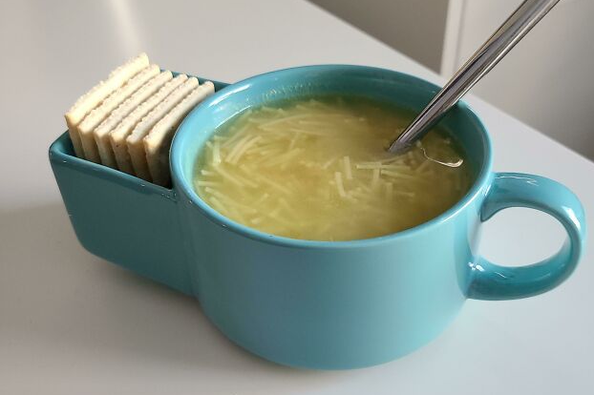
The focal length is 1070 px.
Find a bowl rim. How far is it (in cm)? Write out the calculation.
Pixel: (295, 241)
Edge pixels: (172, 153), (490, 167)
Span in the image = √((490 - 172)² + (167 - 153)²) = 318 px
Actual span ≈ 11.2 cm
Depth = focal length × actual span / span in the image = 1070 × 11.2 / 318 = 37.7 cm
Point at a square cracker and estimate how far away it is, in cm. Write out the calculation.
Pixel: (100, 96)
Edge pixels: (69, 131), (142, 52)
Span in the image = √((142 - 69)² + (131 - 52)²) = 108 px
Actual span ≈ 4.2 cm
Depth = focal length × actual span / span in the image = 1070 × 4.2 / 108 = 41.6 cm
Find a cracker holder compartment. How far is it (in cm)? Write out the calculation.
Pixel: (123, 215)
Edge pixels: (51, 146), (190, 287)
Span in the image = √((190 - 51)² + (287 - 146)²) = 198 px
Actual span ≈ 7.6 cm
Depth = focal length × actual span / span in the image = 1070 × 7.6 / 198 = 41.1 cm
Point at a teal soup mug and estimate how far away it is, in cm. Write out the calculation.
Pixel: (317, 275)
Edge pixels: (73, 218), (577, 259)
Span in the image = √((577 - 73)² + (259 - 218)²) = 506 px
Actual span ≈ 17.9 cm
Depth = focal length × actual span / span in the image = 1070 × 17.9 / 506 = 37.9 cm
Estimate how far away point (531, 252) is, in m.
0.448
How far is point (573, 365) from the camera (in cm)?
40.1
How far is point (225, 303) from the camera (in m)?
0.385
